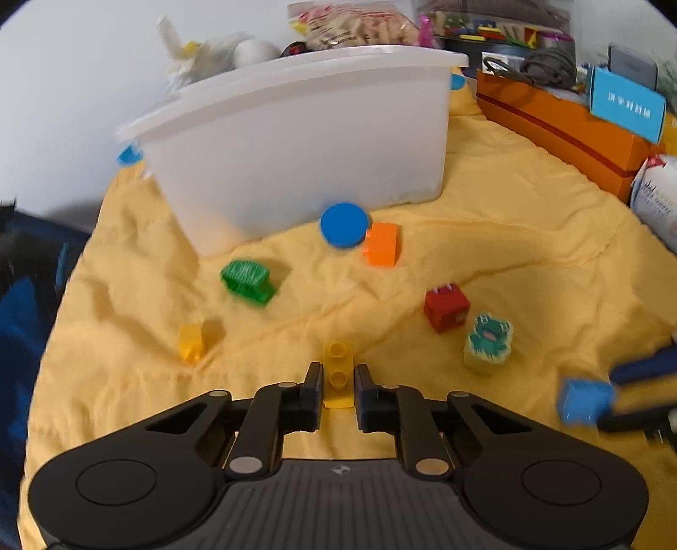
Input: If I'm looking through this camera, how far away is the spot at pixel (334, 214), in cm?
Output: 24.7 centimeters, roughly.
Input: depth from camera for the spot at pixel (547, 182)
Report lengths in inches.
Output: Its depth is about 10.9 inches.
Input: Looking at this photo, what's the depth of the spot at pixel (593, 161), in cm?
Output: Somewhere near 26.3 centimeters.
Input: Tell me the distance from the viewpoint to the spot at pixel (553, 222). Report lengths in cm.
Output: Approximately 23.3 centimeters.
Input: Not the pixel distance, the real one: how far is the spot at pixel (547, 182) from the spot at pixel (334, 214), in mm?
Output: It comes to 246 millimeters.
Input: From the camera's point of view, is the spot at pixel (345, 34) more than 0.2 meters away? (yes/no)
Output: Yes
